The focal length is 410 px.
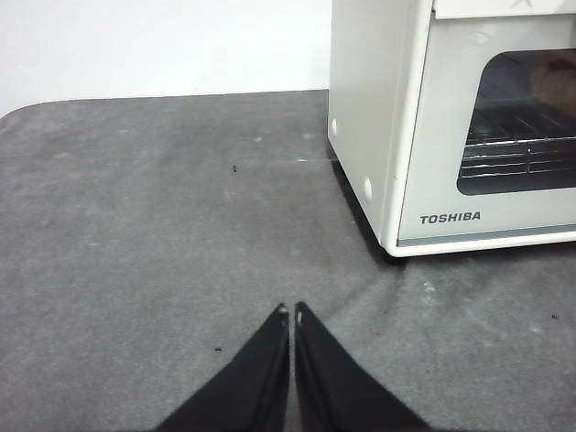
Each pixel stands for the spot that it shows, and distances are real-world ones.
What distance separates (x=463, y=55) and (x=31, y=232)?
1.187 feet

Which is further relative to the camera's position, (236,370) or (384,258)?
(384,258)

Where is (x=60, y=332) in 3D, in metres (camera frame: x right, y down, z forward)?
(-0.146, 0.075, 0.271)

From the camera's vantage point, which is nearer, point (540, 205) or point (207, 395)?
point (207, 395)

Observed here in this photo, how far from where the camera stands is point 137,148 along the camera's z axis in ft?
1.682

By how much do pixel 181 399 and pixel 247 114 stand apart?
0.450m

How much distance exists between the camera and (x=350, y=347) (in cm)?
25.6

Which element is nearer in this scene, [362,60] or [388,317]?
[388,317]

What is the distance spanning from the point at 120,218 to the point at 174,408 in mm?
209

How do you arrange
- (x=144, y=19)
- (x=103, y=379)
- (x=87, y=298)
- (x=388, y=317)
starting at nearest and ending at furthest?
1. (x=103, y=379)
2. (x=388, y=317)
3. (x=87, y=298)
4. (x=144, y=19)

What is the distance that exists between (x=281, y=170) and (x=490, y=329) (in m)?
0.266

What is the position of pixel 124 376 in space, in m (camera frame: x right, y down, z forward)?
(-0.094, 0.093, 0.242)

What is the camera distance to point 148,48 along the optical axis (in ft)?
2.108

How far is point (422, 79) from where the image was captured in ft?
0.722

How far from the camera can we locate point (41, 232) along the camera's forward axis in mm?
367

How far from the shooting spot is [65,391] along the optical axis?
9.26 inches

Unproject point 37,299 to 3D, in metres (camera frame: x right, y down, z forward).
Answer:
(-0.177, 0.059, 0.297)

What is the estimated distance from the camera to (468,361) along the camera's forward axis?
0.807 ft

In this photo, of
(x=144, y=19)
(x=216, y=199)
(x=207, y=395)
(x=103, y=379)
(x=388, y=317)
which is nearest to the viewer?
(x=207, y=395)

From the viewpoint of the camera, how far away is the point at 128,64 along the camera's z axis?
65.3 centimetres

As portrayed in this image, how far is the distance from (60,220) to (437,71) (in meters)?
0.338

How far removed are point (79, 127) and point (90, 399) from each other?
1.475 feet

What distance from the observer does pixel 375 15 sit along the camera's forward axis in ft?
0.857
